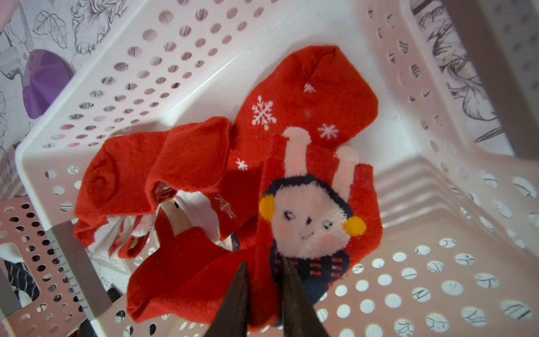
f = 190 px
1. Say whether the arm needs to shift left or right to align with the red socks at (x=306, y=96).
Right, I think.
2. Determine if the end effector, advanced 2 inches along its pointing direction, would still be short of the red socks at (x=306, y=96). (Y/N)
Y
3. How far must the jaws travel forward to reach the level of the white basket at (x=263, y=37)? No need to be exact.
Around 12 centimeters forward.
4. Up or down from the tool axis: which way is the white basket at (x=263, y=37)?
Move the gripper up.
